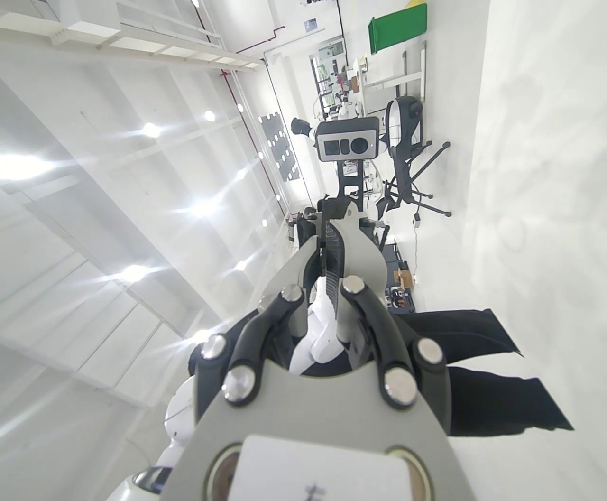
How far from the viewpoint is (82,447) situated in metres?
2.574

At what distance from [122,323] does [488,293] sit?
14.536 ft

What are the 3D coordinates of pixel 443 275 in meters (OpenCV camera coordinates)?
(1.478, 0.505, 2.560)

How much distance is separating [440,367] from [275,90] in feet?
24.211

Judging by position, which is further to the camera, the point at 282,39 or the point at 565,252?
the point at 282,39

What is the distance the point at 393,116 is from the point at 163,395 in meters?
5.264

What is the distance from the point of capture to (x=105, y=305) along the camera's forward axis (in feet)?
9.808

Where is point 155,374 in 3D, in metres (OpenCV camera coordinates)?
(-2.666, 2.244, 3.395)

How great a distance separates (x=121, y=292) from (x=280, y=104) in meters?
5.816

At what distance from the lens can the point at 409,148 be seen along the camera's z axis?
2303 millimetres

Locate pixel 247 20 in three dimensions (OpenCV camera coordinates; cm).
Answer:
(-184.4, -529.2, 523.3)

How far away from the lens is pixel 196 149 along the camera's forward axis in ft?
14.689

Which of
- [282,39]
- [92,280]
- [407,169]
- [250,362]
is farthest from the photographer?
[282,39]

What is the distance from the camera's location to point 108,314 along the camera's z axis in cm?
300.7

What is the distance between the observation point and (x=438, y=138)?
198.5 centimetres

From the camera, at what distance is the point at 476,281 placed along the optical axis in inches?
14.22

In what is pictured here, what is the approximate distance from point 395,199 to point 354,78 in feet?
4.403

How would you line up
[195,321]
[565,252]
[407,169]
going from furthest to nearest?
[195,321] > [407,169] > [565,252]

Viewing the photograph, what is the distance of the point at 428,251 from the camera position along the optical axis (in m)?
2.964

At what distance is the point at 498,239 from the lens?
27.8 centimetres

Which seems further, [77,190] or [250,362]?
[77,190]

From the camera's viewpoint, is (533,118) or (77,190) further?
(77,190)

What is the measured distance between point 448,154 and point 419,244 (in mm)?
1785
